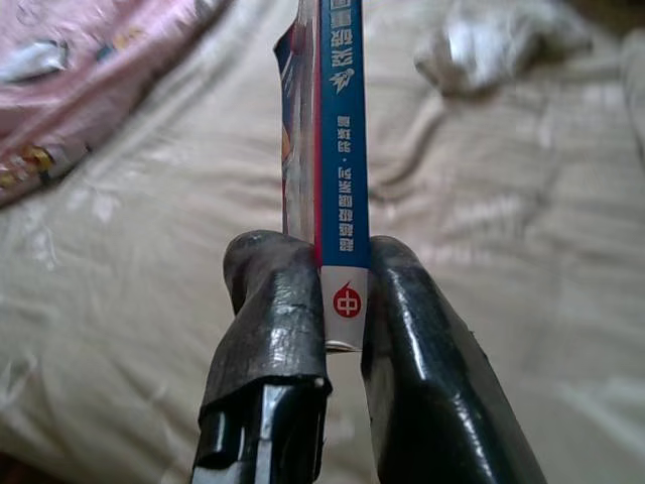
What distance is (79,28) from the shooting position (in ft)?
2.223

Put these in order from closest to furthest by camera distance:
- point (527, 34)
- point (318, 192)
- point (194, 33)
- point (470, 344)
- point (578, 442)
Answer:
1. point (470, 344)
2. point (318, 192)
3. point (578, 442)
4. point (527, 34)
5. point (194, 33)

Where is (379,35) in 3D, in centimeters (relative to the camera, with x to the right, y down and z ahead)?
(9.5, -30.0, 59.6)

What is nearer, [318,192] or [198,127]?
[318,192]

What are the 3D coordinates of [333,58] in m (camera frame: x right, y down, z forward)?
(0.004, -0.041, 0.093)

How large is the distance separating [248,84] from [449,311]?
1.894 feet

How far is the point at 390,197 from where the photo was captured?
437mm

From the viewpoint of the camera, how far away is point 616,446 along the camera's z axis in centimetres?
27.2

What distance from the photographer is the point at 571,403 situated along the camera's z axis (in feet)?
0.954

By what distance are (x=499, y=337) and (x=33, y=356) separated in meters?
0.428

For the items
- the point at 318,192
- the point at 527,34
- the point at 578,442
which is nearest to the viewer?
the point at 318,192

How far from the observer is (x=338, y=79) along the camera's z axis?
9.1cm

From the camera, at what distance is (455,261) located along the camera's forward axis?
378mm

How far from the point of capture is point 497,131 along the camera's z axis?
1.532ft

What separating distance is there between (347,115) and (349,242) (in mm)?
29

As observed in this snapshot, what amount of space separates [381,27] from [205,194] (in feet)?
1.234

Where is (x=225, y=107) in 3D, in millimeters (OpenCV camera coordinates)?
(-127, -181, 561)

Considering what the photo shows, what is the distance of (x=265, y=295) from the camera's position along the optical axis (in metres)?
0.069

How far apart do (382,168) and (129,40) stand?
0.491 metres

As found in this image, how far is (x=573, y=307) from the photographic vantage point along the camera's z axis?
334mm

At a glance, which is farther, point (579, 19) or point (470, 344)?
point (579, 19)

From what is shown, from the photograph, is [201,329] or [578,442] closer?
[578,442]

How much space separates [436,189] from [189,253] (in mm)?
273
